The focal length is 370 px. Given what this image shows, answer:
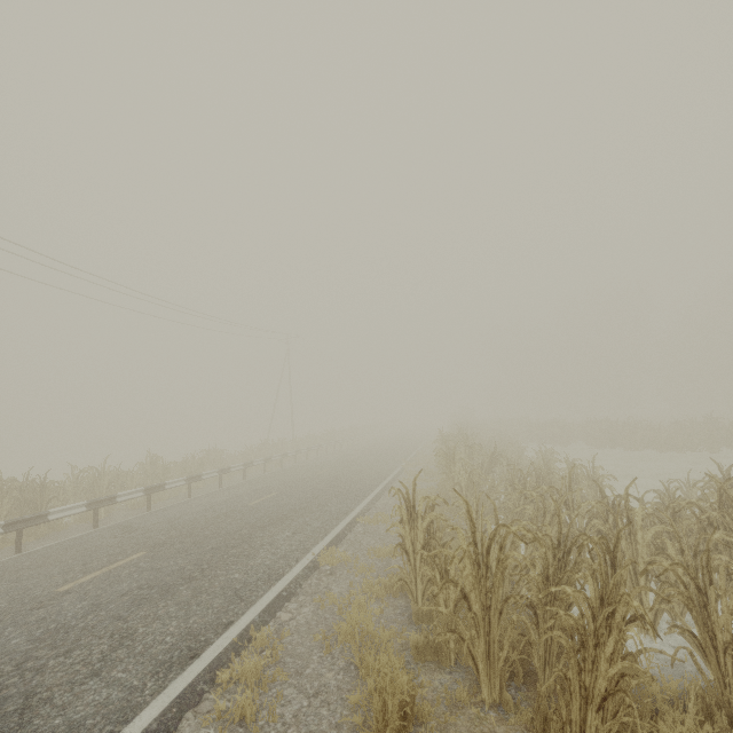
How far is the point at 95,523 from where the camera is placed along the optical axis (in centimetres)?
1107

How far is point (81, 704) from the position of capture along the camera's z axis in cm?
361

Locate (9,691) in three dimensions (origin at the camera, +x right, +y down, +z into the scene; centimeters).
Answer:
(-372, 338, 382)

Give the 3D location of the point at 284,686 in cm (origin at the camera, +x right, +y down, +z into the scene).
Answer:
(-89, 346, 397)

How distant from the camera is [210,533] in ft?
29.2

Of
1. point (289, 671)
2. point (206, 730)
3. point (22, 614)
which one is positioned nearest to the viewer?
point (206, 730)

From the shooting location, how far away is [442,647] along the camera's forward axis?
4121mm

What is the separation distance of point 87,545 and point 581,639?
10.3m

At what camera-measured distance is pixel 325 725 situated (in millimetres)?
3426

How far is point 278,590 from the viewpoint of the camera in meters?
5.91

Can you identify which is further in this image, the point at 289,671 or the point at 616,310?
the point at 616,310

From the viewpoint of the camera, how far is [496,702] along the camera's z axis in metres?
3.57

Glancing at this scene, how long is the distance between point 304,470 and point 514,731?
16828 mm

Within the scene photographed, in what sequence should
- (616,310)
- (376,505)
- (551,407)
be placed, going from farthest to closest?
(551,407)
(616,310)
(376,505)

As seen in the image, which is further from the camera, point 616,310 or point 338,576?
point 616,310

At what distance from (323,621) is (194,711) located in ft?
6.27

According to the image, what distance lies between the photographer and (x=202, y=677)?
4023 mm

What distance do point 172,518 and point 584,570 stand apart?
34.5 feet

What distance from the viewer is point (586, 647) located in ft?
10.2

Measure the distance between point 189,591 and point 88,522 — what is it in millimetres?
8915

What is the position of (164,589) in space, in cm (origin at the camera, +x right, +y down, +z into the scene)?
(-331, 365, 600)
